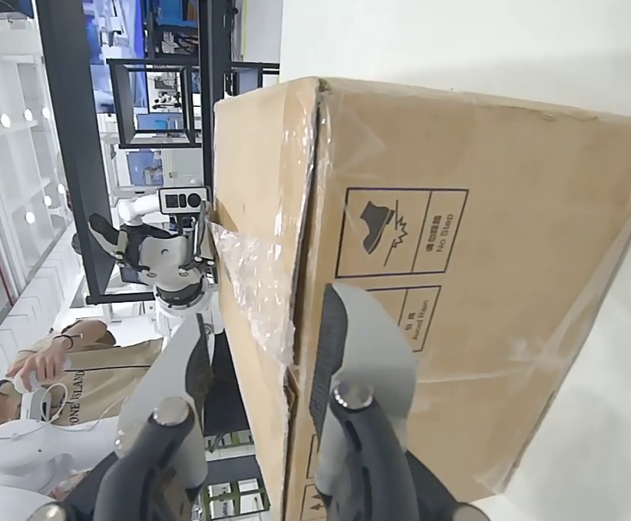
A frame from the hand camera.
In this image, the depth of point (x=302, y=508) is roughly 0.194 m.
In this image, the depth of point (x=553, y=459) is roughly 0.227 m.
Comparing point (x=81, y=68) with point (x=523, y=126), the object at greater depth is point (x=81, y=68).
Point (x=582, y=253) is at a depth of 0.183 m.
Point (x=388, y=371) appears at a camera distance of 0.090 m.
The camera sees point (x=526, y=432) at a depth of 0.236 m.
